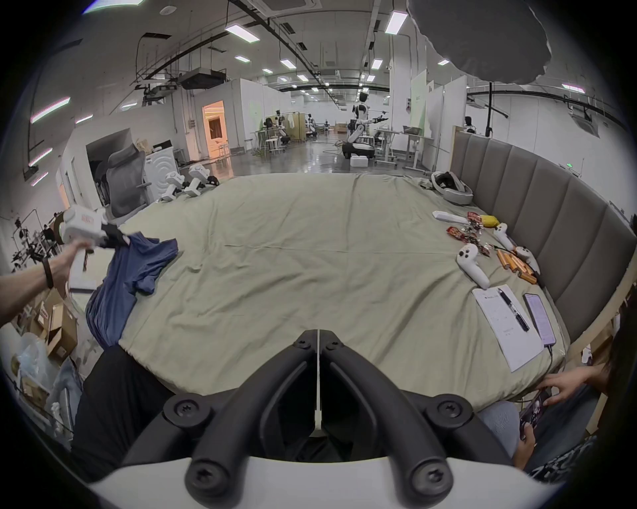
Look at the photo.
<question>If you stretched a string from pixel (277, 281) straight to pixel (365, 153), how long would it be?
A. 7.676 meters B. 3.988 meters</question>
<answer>B</answer>
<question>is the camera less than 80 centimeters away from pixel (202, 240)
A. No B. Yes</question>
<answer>B</answer>
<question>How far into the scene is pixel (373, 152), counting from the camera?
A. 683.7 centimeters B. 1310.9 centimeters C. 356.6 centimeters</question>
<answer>C</answer>
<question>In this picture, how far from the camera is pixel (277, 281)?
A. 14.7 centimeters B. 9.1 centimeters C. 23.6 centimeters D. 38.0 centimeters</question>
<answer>D</answer>
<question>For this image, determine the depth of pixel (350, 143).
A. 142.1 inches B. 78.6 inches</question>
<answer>A</answer>
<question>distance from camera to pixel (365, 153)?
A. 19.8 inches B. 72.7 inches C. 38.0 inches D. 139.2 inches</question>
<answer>D</answer>
